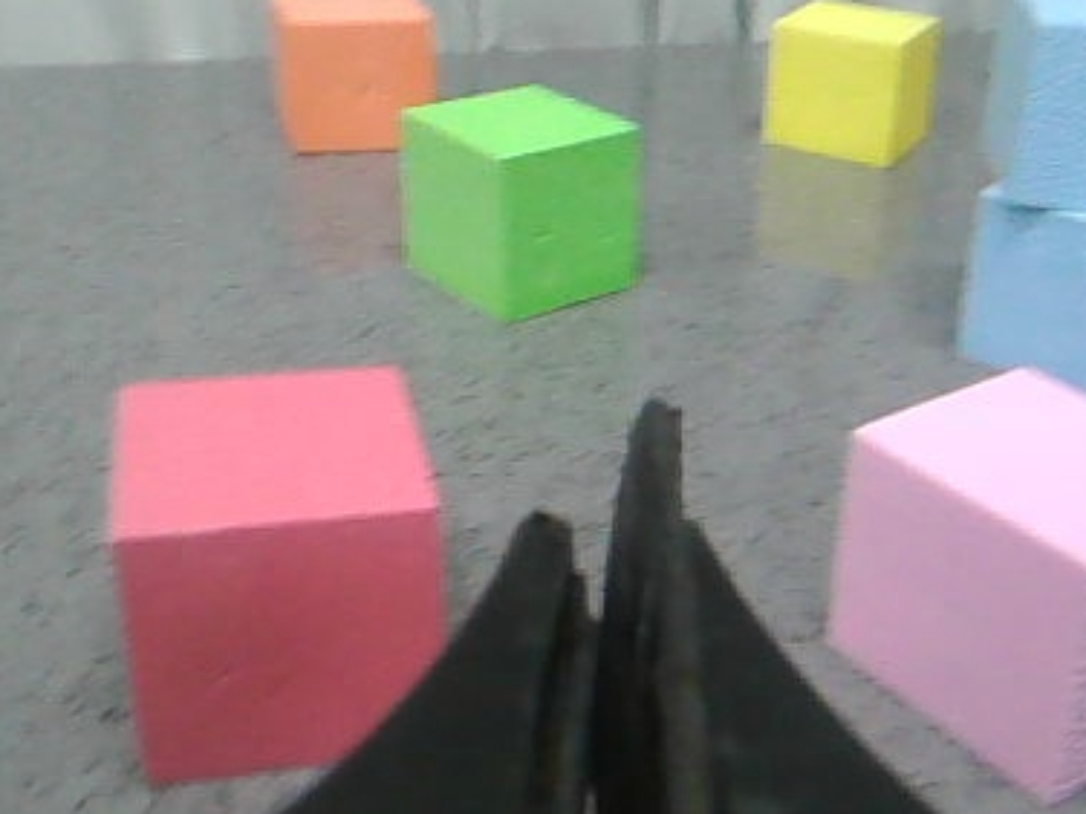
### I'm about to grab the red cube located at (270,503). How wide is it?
59 mm

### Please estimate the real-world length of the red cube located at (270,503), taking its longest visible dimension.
83 mm

